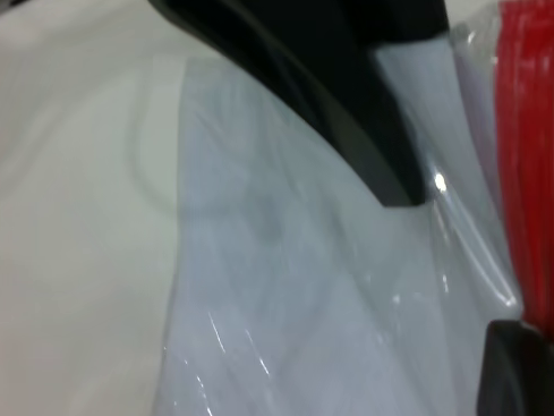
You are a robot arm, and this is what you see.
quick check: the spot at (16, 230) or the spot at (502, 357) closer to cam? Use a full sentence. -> Checking the spot at (16, 230) against the spot at (502, 357), the one with less depth is the spot at (502, 357).
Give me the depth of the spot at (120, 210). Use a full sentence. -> In camera coordinates, the spot at (120, 210) has a depth of 34.8 cm.
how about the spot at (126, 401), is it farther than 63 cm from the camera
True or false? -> False
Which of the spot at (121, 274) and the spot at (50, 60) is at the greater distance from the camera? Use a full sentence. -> Of the spot at (121, 274) and the spot at (50, 60), the one sitting further away is the spot at (50, 60).
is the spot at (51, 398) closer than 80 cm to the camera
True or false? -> True
